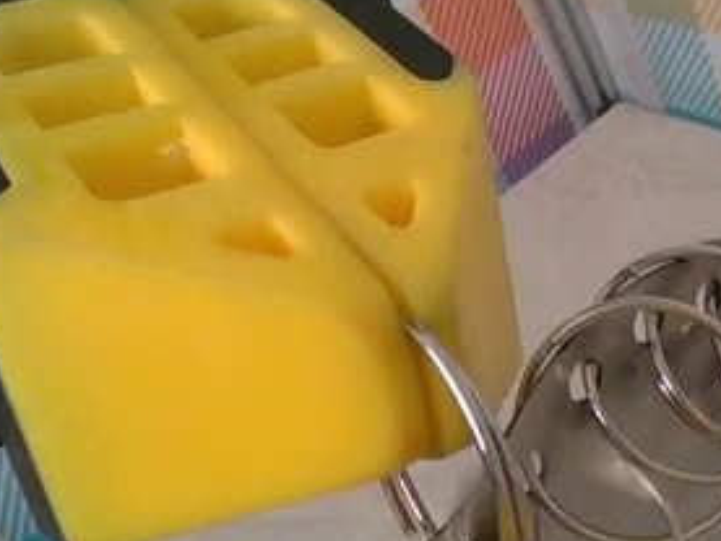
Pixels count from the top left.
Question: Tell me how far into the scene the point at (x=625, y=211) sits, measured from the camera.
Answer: Approx. 77.9 cm

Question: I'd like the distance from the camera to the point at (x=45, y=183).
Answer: Approx. 8.6 cm

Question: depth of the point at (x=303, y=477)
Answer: Approx. 8.1 cm

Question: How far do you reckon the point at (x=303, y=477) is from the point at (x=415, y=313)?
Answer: Approx. 1.6 cm

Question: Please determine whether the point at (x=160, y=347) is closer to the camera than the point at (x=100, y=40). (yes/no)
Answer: Yes

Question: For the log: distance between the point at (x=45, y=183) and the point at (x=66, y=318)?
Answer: Approx. 1.2 cm

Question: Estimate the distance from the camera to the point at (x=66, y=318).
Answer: Approx. 8.1 cm

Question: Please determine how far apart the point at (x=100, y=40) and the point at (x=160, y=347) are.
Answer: Approx. 4.1 cm

